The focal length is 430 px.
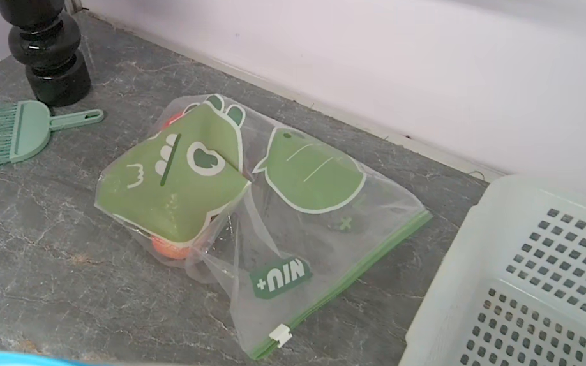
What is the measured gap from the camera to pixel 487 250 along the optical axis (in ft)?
1.448

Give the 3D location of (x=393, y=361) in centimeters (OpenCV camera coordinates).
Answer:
(8.7, 15.6, 42.9)

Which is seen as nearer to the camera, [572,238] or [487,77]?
[572,238]

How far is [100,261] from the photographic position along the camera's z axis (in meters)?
0.450

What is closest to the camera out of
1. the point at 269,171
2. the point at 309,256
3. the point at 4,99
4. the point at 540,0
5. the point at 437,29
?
the point at 309,256

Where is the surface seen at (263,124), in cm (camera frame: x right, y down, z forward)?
(-3.6, -6.0, 47.9)

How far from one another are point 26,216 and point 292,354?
351mm

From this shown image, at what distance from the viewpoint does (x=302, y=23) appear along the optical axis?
0.611 m

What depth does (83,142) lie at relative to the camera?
22.19 inches

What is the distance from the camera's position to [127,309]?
420 mm

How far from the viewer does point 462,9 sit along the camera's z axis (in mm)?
513

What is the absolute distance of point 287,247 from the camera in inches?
15.58

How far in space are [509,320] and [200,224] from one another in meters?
0.311

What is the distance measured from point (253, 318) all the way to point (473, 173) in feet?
1.213

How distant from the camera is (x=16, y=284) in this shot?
419mm

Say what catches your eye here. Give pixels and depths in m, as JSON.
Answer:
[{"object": "green-printed slider bag", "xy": [242, 192], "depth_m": 0.437}]

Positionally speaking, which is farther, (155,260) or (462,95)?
(462,95)

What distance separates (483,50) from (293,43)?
23.3 centimetres
